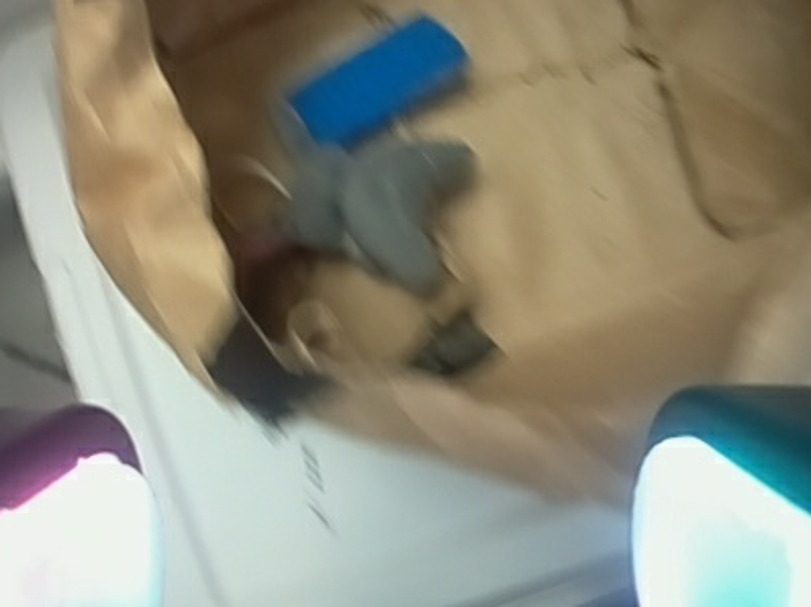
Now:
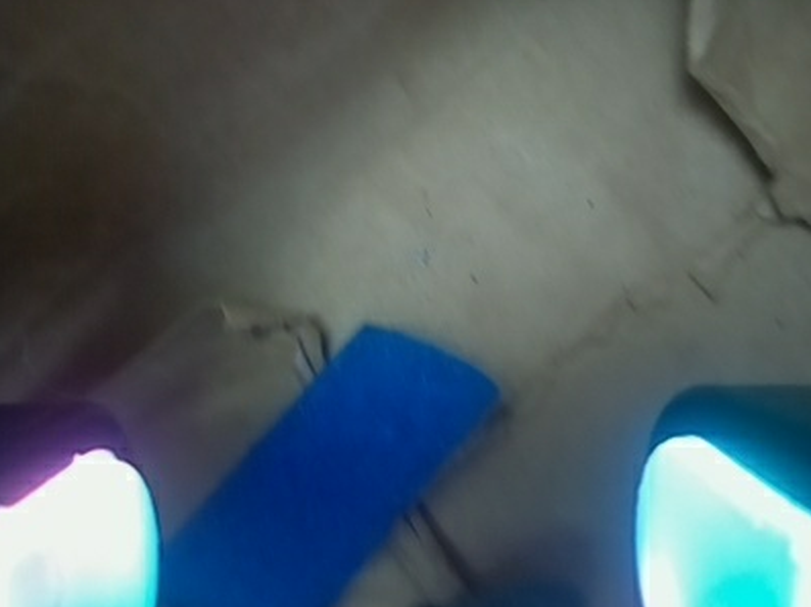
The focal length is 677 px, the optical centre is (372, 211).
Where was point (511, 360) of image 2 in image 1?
[479, 76]
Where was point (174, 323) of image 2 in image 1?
[321, 5]
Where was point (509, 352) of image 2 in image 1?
[479, 72]
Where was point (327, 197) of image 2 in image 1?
out of view
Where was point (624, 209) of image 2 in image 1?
[560, 23]
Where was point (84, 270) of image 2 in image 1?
out of view
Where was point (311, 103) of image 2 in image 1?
out of view
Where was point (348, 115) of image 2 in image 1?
out of view
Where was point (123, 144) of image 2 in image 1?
out of view
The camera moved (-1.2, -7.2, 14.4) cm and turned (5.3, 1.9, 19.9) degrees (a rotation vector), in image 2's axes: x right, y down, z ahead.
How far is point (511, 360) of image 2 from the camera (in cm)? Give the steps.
Same point in image 1: (479, 76)
Lens distortion: small
With the camera's turn undone = (479, 76) rotated by (-5.3, -1.9, -19.9) degrees = (414, 115)
Parallax in y = 115 − 360 = -245 px
Pixels from centre = 115 − 211 = -96 px
Depth = (focal length × move down − pixels from centre × move ahead) / parallax = (677 × (-7.2) − (-96) × 14.4) / (-245) = (-4874.4 − (-1382.4)) / (-245) = -3492 / (-245) = 14.3 cm
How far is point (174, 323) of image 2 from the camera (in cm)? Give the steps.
Same point in image 1: (321, 5)
Lens distortion: small
With the camera's turn undone = (321, 5) rotated by (-5.3, -1.9, -19.9) degrees = (245, 102)
Parallax in y = 102 − 323 = -221 px
Pixels from centre = 102 − 211 = -109 px
Depth = (focal length × move down − pixels from centre × move ahead) / parallax = (677 × (-7.2) − (-109) × 14.4) / (-221) = (-4874.4 − (-1569.6)) / (-221) = -3304.8 / (-221) = 15.0 cm
